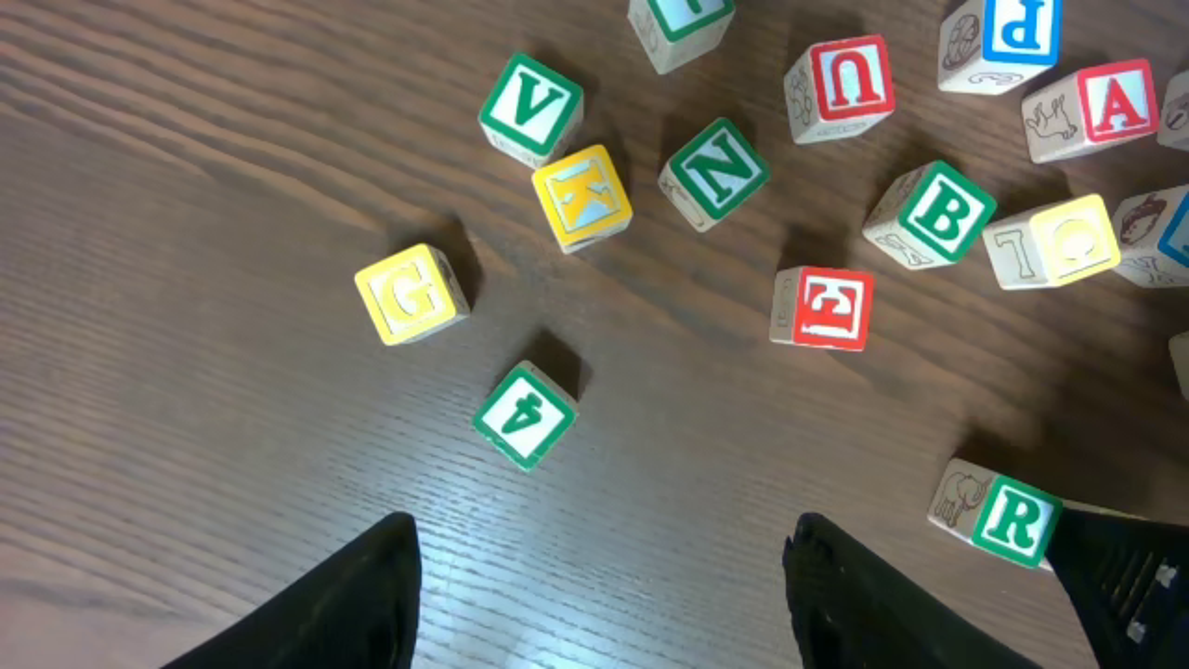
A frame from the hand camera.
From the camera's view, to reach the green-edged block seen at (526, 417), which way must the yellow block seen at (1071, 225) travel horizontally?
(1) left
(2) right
(1) left

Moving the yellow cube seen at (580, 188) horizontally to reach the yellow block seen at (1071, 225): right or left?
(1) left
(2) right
(2) right

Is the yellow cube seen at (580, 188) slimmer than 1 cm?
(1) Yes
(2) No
(2) No

